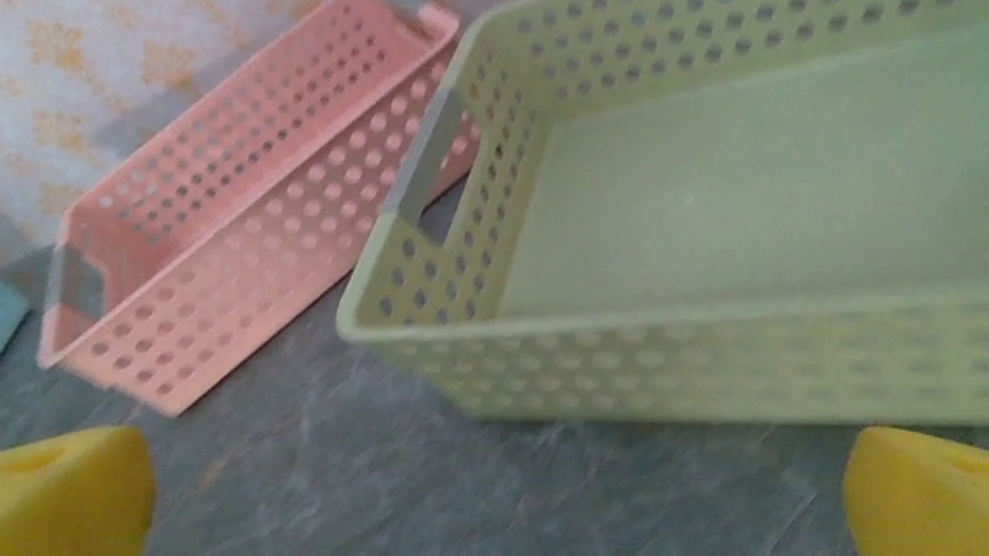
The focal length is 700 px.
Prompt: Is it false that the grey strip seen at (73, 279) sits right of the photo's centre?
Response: yes

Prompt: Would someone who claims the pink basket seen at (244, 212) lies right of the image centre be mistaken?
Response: yes

